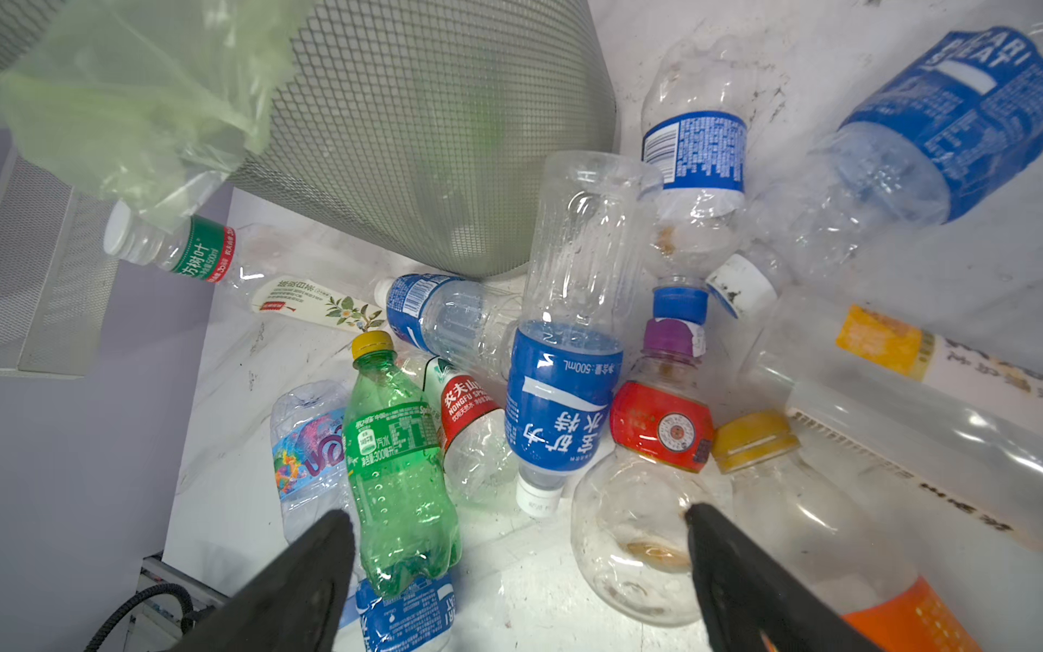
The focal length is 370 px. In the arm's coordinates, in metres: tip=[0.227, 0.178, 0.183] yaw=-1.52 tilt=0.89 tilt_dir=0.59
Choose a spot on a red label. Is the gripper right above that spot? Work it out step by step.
Red label: pixel (660, 424)
Spot straight below the gripper: (634, 471)
Offset right in the image ~ 0.016 m
Offset up in the image ~ 0.022 m
Image right, in the arm's axes = (cos(yaw), sin(yaw)) = (cos(-1.52), sin(-1.52)) = (0.051, -0.999)
Image up, in the arm's axes = (-sin(yaw), cos(yaw)) = (0.999, 0.051)
Move = offset right * image right + offset up * image up = 0.016 * (0.051, -0.999) + 0.022 * (0.999, 0.051) = (0.023, -0.015) m
Goal = tip + move = (0.227, 0.178) + (0.023, -0.015) = (0.250, 0.163) m
Length of the move = sqrt(0.023**2 + (-0.015)**2) = 0.027 m
Lined up (within 0.02 m)? 0.027 >= 0.02, so no
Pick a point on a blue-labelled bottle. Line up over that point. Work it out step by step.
Blue-labelled bottle: pixel (599, 191)
Spot straight below the gripper: (634, 471)
Offset right in the image ~ 0.006 m, ignoring height (the point only appears left of the landing spot because of the viewpoint)
Offset up in the image ~ 0.130 m
Image right, in the arm's axes = (cos(yaw), sin(yaw)) = (cos(-1.52), sin(-1.52)) = (0.051, -0.999)
Image up, in the arm's axes = (-sin(yaw), cos(yaw)) = (0.999, 0.051)
Move = offset right * image right + offset up * image up = 0.006 * (0.051, -0.999) + 0.130 * (0.999, 0.051) = (0.130, 0.001) m
Goal = tip + move = (0.227, 0.178) + (0.130, 0.001) = (0.357, 0.179) m
Length of the move = sqrt(0.130**2 + 0.001**2) = 0.130 m
Lined up already (within 0.02 m)? 0.130 >= 0.02, so no
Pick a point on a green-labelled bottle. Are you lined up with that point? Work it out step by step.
Green-labelled bottle: pixel (407, 514)
Spot straight below the gripper: (634, 471)
Offset right in the image ~ -0.124 m
Offset up in the image ~ -0.025 m
Image right, in the arm's axes = (cos(yaw), sin(yaw)) = (cos(-1.52), sin(-1.52)) = (0.051, -0.999)
Image up, in the arm's axes = (-sin(yaw), cos(yaw)) = (0.999, 0.051)
Move = offset right * image right + offset up * image up = -0.124 * (0.051, -0.999) + (-0.025) * (0.999, 0.051) = (-0.031, 0.123) m
Goal = tip + move = (0.227, 0.178) + (-0.031, 0.123) = (0.196, 0.301) m
Length of the move = sqrt((-0.031)**2 + 0.123**2) = 0.127 m
Lined up (within 0.02 m)? 0.127 >= 0.02, so no
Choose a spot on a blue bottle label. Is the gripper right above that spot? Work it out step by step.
Blue bottle label: pixel (693, 145)
Spot straight below the gripper: (634, 471)
Offset right in the image ~ 0.049 m
Offset up in the image ~ 0.165 m
Image right, in the arm's axes = (cos(yaw), sin(yaw)) = (cos(-1.52), sin(-1.52)) = (0.051, -0.999)
Image up, in the arm's axes = (-sin(yaw), cos(yaw)) = (0.999, 0.051)
Move = offset right * image right + offset up * image up = 0.049 * (0.051, -0.999) + 0.165 * (0.999, 0.051) = (0.167, -0.041) m
Goal = tip + move = (0.227, 0.178) + (0.167, -0.041) = (0.394, 0.137) m
Length of the move = sqrt(0.167**2 + (-0.041)**2) = 0.172 m
Lined up (within 0.02 m)? 0.172 >= 0.02, so no
